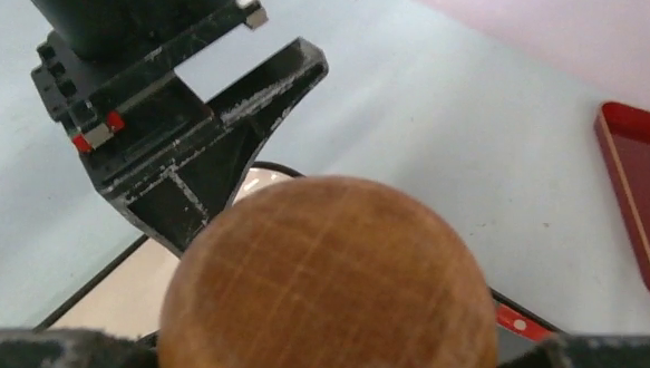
Tell me: the surface at (647, 187) or the surface at (602, 71), which is nearer the camera?
1) the surface at (647, 187) 2) the surface at (602, 71)
1
How far away from the viewer does the surface at (523, 1) sit?
1) 53.2 centimeters 2) 27.0 centimeters 3) 104.9 centimeters
1
Find the distance between the surface at (406, 131) and the camera.
1) 42.2 centimeters 2) 27.1 centimeters
1
I want to know how far the surface at (600, 3) is from the surface at (647, 187).
1) 20.1 centimeters 2) 12.5 centimeters
1
whats closer to the camera the surface at (469, 139) or the surface at (469, 338)
1) the surface at (469, 338) 2) the surface at (469, 139)
1
Give me the range from the camera to the surface at (600, 3).
1) 22.8 centimeters 2) 49.4 centimeters 3) 107.1 centimeters 4) 232.1 centimeters
2
